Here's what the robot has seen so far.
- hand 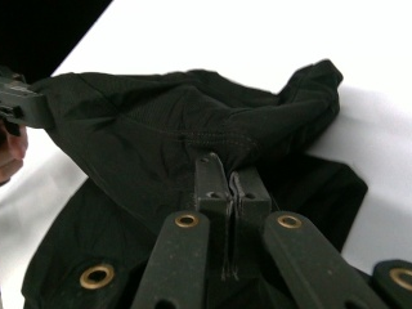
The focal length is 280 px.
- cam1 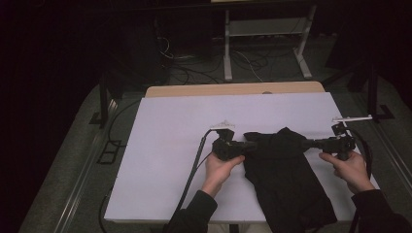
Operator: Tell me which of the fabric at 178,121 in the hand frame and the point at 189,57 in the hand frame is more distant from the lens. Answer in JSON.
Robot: {"result": "point at 189,57 in the hand frame"}
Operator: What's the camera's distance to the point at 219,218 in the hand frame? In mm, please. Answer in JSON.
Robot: {"result_mm": 80}
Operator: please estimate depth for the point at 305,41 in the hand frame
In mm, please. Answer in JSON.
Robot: {"result_mm": 224}
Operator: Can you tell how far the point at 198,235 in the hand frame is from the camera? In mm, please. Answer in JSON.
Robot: {"result_mm": 65}
